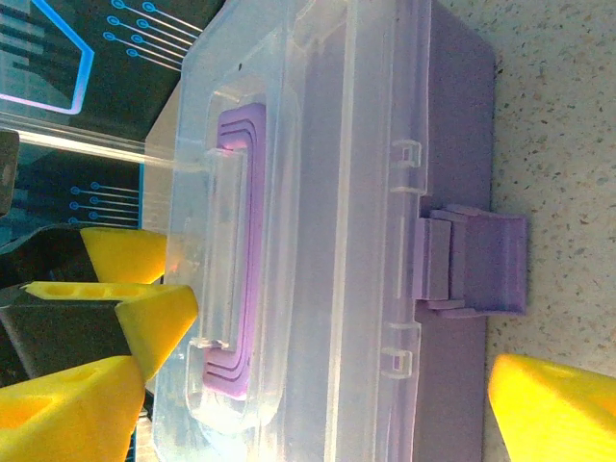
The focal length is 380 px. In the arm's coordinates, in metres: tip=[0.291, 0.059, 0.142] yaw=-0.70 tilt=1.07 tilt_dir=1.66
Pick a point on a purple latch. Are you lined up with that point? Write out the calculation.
Purple latch: pixel (481, 262)
Going straight down, the gripper lands at: (545, 344)
Error right in the picture ≈ -0.010 m
Error up in the picture ≈ 0.036 m
Picture right, in the arm's axes = (cos(yaw), sin(yaw)) = (cos(-0.70), sin(-0.70)) = (0.765, -0.644)
Picture up, in the arm's axes = (-sin(yaw), cos(yaw)) = (0.644, 0.765)
Move = error right × picture right + error up × picture up = -0.010 × (0.765, -0.644) + 0.036 × (0.644, 0.765) = (0.016, 0.034) m
New position = tip + move = (0.291, 0.059) + (0.016, 0.034) = (0.307, 0.093) m
Distance to move = √(0.016² + 0.034²) = 0.038 m
Lined up (within 0.02 m)? 0.038 ≥ 0.02, so no
